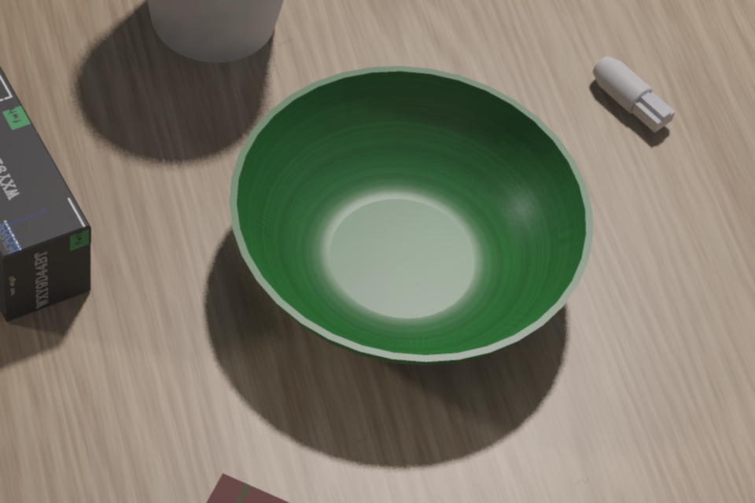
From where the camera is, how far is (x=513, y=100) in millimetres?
931

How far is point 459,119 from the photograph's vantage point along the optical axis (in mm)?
941

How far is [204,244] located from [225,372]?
0.211ft

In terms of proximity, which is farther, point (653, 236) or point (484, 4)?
point (484, 4)

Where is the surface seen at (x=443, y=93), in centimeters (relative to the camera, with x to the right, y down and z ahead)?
(2.9, -6.9, 93.8)

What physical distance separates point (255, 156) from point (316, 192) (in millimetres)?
39

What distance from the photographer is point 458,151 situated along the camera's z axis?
0.944 metres

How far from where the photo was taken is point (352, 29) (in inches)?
39.31

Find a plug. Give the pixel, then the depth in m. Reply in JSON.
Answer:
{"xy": [632, 93], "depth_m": 0.977}

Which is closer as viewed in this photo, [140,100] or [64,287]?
[64,287]

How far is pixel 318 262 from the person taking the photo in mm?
915

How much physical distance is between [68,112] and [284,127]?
10.3cm

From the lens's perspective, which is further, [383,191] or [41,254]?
[383,191]

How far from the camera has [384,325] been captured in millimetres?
900

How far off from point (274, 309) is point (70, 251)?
9.2 cm

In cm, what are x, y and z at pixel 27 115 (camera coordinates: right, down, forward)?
(-14.5, -5.6, 88.9)

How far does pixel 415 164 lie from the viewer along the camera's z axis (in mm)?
945

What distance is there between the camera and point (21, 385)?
2.852 ft
